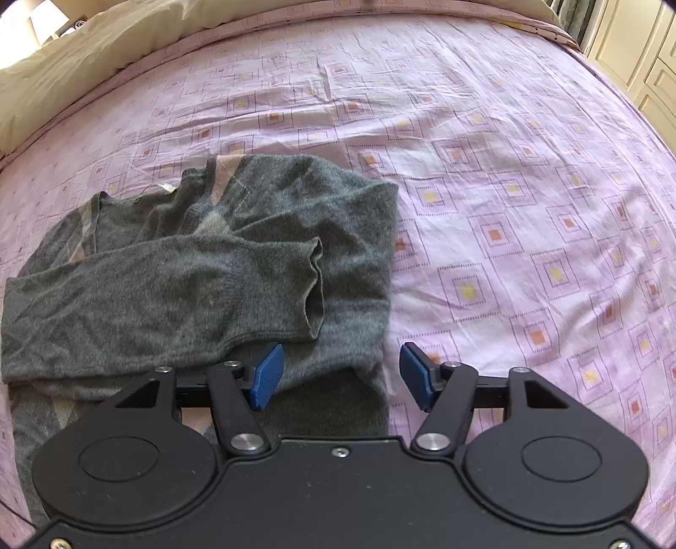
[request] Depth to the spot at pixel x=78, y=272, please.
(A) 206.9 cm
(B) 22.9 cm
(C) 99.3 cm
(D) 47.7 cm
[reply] (B)
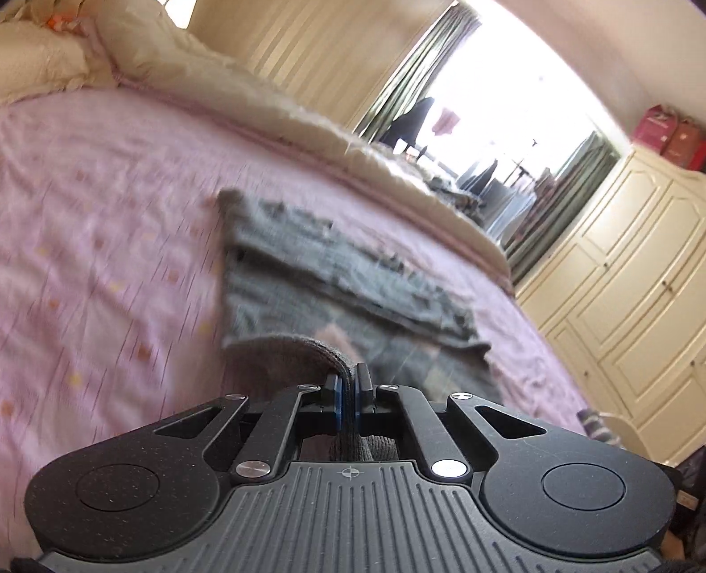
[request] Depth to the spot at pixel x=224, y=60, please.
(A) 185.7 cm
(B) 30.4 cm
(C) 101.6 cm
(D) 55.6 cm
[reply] (C)
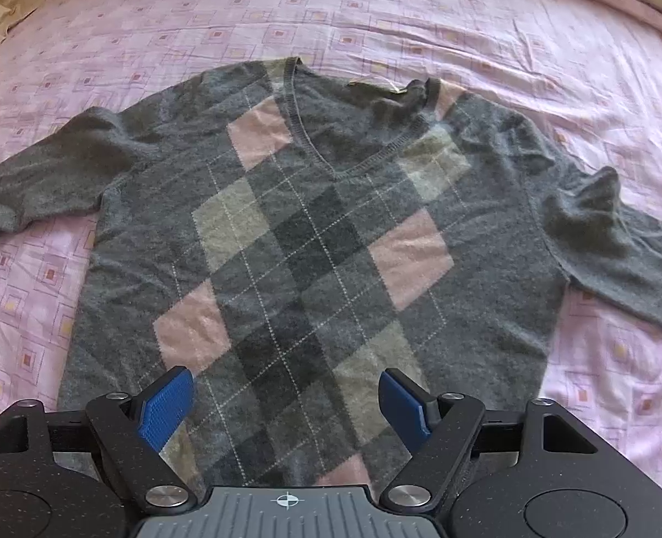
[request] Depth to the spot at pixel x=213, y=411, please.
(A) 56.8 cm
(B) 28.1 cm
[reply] (B)
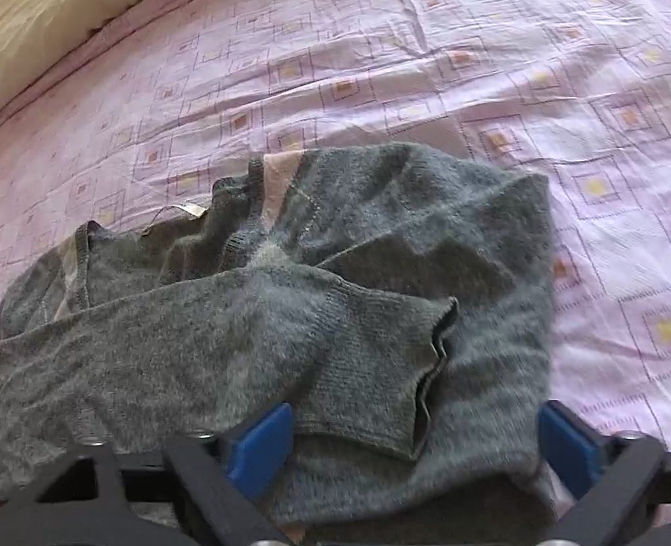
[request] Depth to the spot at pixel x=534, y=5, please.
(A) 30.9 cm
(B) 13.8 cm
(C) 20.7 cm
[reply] (A)
